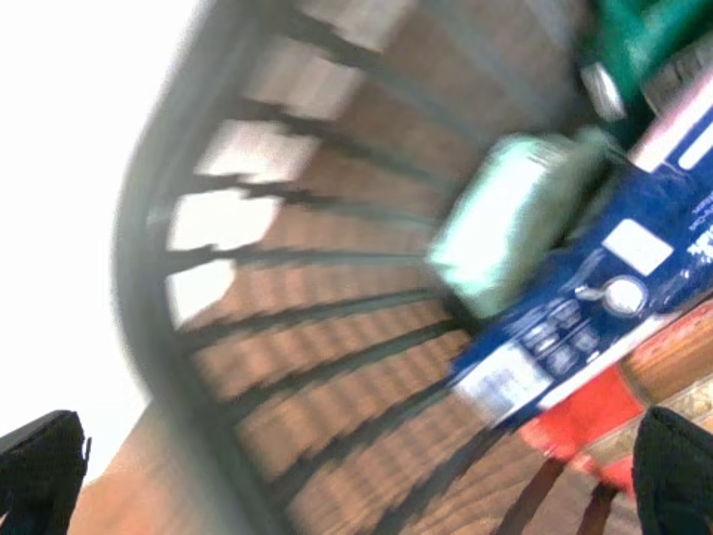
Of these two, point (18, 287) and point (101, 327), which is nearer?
point (18, 287)

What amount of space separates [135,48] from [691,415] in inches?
14.98

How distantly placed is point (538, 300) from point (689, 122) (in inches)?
4.10

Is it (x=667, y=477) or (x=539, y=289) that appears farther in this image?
(x=539, y=289)

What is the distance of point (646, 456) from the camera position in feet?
0.31

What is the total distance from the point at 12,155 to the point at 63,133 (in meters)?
0.03

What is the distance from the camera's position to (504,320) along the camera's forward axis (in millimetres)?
271

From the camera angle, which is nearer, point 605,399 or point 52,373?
point 605,399

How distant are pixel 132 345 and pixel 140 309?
0.046 feet

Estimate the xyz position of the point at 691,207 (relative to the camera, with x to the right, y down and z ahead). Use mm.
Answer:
(150, -27, 228)

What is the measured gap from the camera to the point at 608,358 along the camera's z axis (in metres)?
0.25

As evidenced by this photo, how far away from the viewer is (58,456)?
0.277 ft

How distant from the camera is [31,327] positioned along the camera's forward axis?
1.327 ft

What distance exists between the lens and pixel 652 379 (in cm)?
25.4

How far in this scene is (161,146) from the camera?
0.17 meters

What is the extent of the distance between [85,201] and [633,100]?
1.197 ft

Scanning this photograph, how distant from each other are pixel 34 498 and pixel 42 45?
0.28m

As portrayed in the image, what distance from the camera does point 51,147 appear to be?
1.011 ft

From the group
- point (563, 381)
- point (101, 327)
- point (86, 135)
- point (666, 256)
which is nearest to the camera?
point (666, 256)

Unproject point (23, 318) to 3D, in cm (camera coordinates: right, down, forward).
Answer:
(-28.8, 4.4, 39.0)

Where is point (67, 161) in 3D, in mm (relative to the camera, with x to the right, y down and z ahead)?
(-204, -75, 322)

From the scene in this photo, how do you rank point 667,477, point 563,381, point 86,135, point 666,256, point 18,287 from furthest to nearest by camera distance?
point 18,287
point 86,135
point 563,381
point 666,256
point 667,477

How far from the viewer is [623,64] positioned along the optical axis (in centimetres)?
25.2
